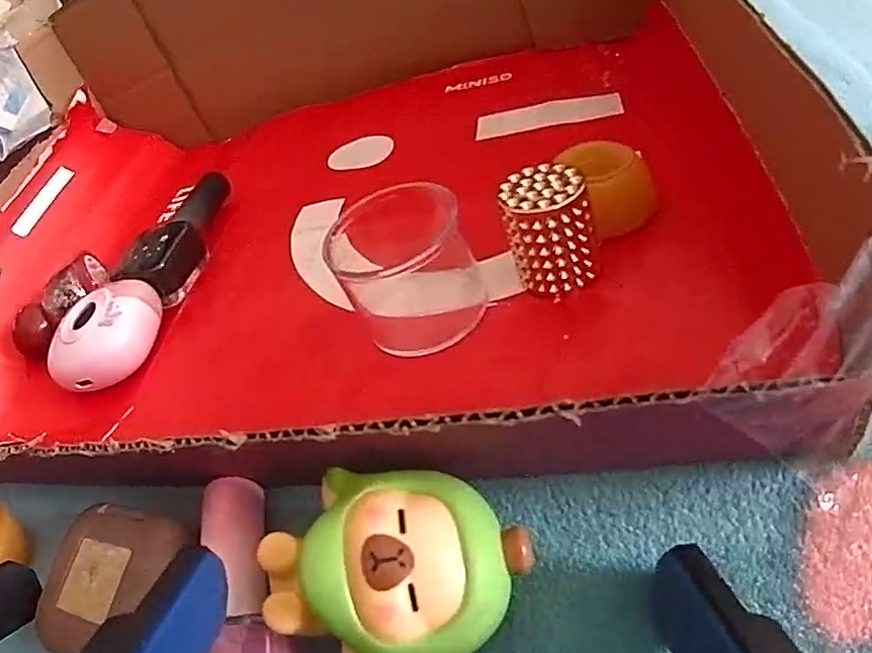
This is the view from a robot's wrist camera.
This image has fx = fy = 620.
If you average the pixel positions of the gold studded cylinder seen at [548, 230] and the green capybara toy, is the result to the left or right of the green capybara toy? Right
If the green capybara toy is dragged toward the amber jar, which side of the green capybara toy trails, left or right? Left
If the goal is to get the amber jar farther from the photo's vertical midline, should I tap its right or left side? Left
